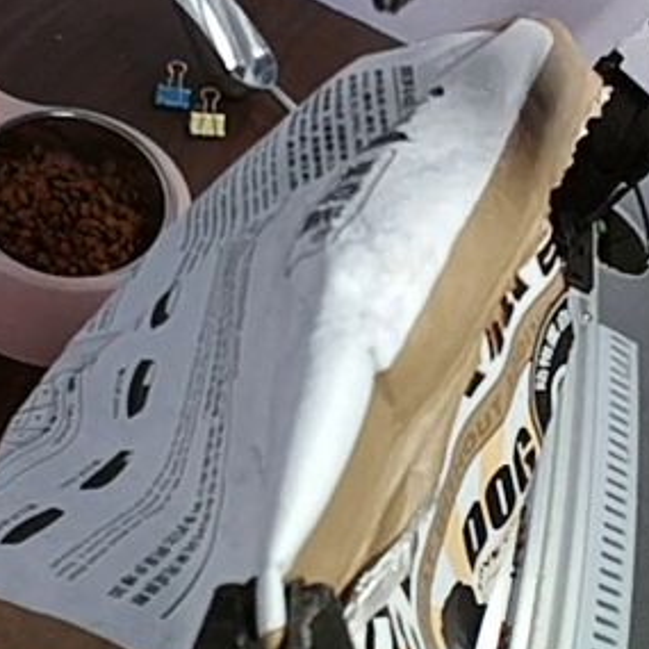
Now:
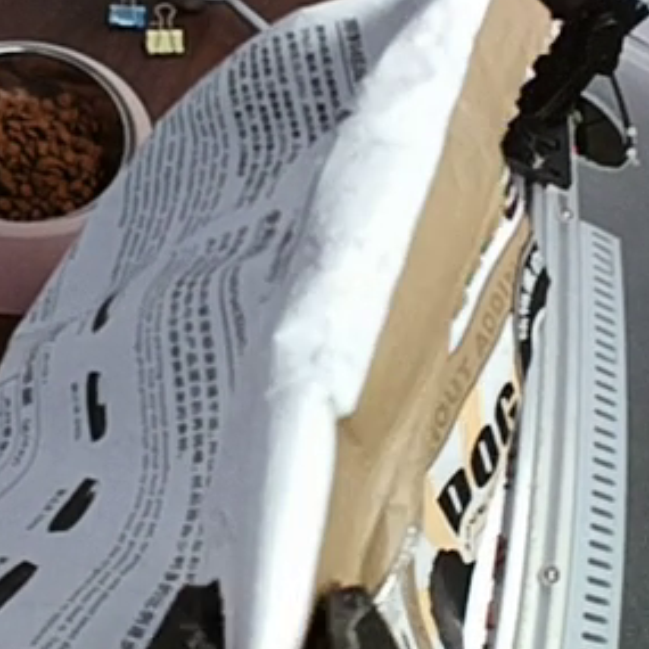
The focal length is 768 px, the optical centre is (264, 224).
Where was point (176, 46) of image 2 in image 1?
[218, 130]
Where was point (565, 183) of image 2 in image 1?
[587, 287]
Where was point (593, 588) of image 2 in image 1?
out of view
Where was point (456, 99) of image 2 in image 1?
moved
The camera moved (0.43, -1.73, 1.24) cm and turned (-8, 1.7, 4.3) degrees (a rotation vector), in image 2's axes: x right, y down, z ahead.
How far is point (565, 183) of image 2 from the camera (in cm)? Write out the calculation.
In image 1: (587, 287)
Lens distortion: too large to triangulate
Depth ≈ 56.4 cm
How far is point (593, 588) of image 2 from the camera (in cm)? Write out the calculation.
In image 1: out of view, so can't triangulate
Depth ≈ 36.9 cm
